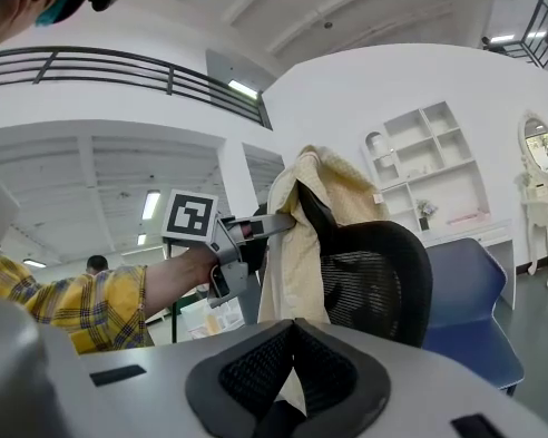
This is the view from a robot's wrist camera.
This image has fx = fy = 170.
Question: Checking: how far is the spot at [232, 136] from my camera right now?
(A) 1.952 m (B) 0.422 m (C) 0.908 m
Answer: A

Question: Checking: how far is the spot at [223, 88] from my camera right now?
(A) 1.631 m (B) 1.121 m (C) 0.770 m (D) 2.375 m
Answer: D

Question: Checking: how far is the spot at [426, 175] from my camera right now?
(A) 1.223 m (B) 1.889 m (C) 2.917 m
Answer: A

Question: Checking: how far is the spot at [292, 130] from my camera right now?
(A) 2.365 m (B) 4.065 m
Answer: A

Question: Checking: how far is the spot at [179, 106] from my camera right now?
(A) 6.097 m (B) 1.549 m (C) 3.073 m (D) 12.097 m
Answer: B

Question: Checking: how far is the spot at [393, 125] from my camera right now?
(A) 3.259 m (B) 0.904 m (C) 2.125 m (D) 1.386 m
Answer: D

